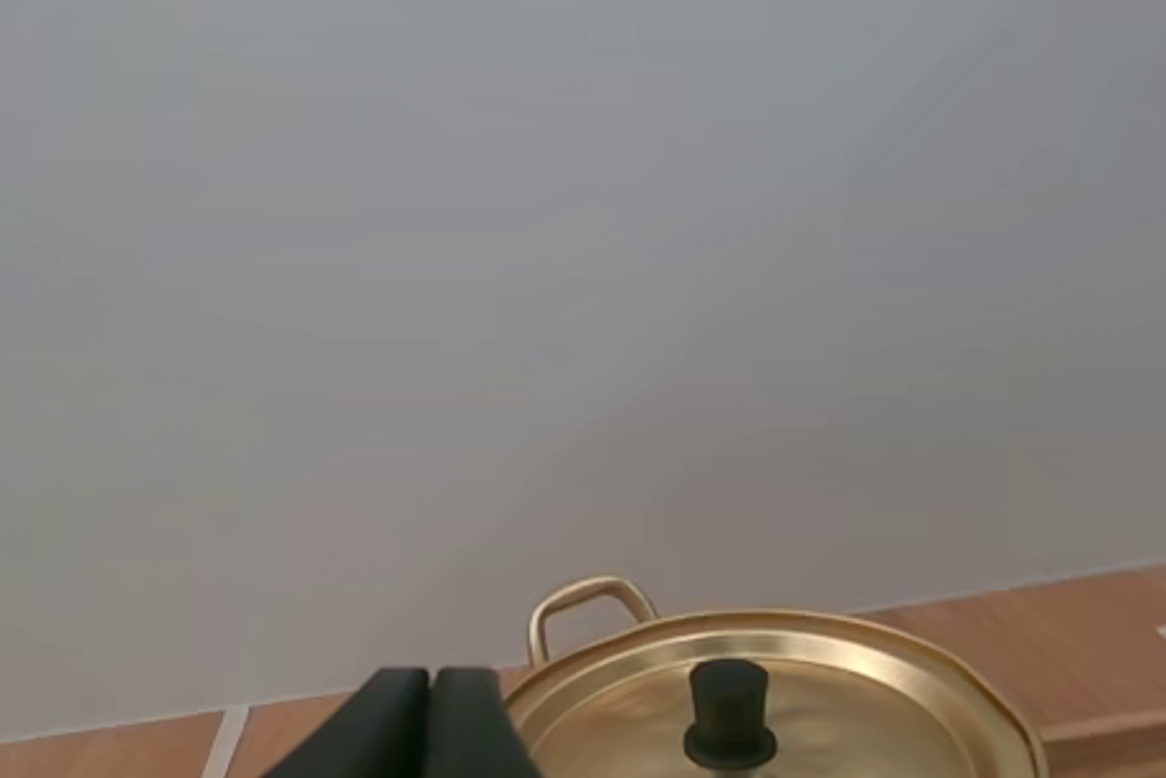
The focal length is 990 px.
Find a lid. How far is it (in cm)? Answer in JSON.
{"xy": [807, 774], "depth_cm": 27.8}
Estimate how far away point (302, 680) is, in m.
0.506
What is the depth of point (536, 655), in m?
0.369
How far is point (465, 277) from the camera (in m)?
0.440
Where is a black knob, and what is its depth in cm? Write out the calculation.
Position in the image: (728, 736)
Endpoints: (730, 660), (730, 769)
Apparent size = 769 − 660 = 109 px
Physical size ≈ 3.1 cm
Depth = focal length × physical size / apparent size = 990 × 3.1 / 109 = 28.2 cm
